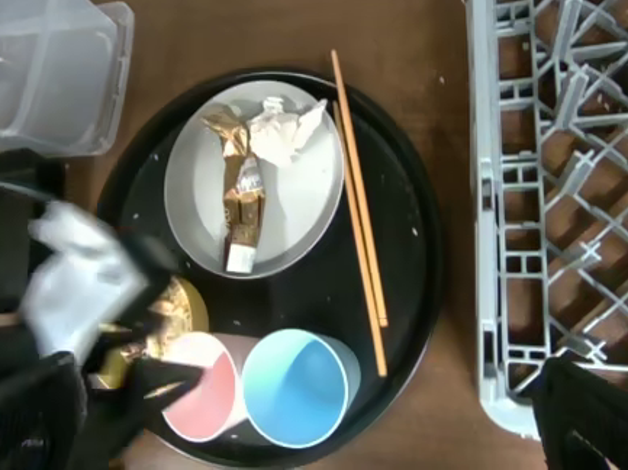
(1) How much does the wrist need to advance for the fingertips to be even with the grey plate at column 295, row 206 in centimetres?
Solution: 33
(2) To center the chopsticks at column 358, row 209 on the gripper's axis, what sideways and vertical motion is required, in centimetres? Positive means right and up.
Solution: (5, -10)
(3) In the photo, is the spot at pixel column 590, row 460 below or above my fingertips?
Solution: below
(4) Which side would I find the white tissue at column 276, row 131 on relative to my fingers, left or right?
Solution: left
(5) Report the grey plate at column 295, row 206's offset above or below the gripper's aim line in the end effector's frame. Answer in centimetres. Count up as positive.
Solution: -11
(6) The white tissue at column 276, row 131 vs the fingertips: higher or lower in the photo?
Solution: higher
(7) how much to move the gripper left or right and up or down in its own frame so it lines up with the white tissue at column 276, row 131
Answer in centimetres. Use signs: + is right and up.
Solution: (-2, -4)
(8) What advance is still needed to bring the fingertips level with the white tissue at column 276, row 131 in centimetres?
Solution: 33
